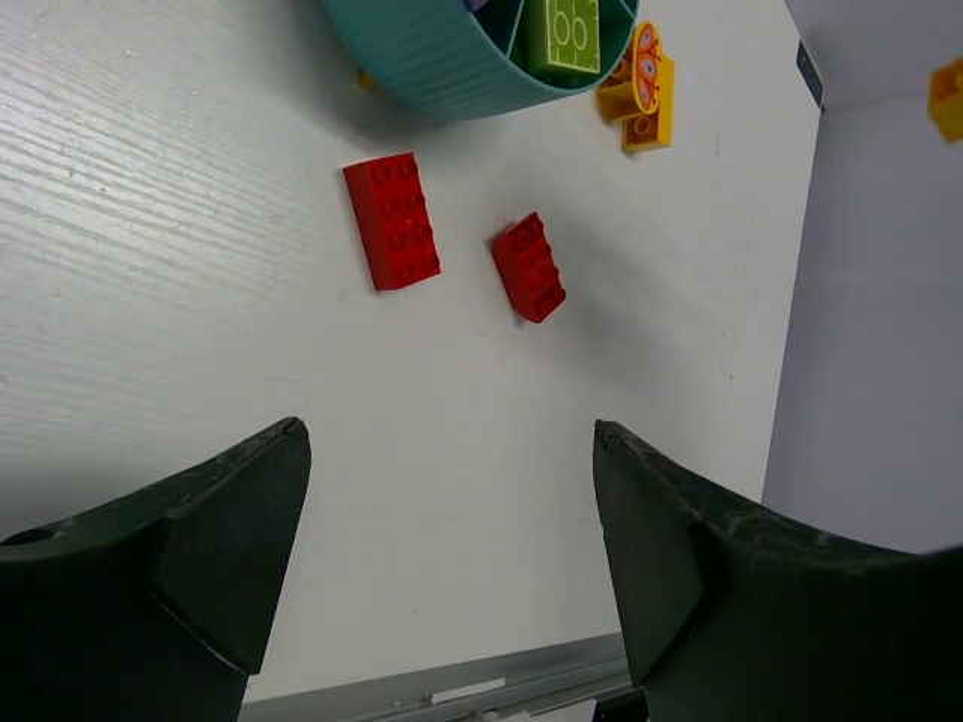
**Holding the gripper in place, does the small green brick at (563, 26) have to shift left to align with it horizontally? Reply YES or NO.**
YES

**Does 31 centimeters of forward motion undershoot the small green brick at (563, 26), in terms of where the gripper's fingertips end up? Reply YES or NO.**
NO

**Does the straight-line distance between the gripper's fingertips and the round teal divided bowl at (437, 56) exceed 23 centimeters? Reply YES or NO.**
NO

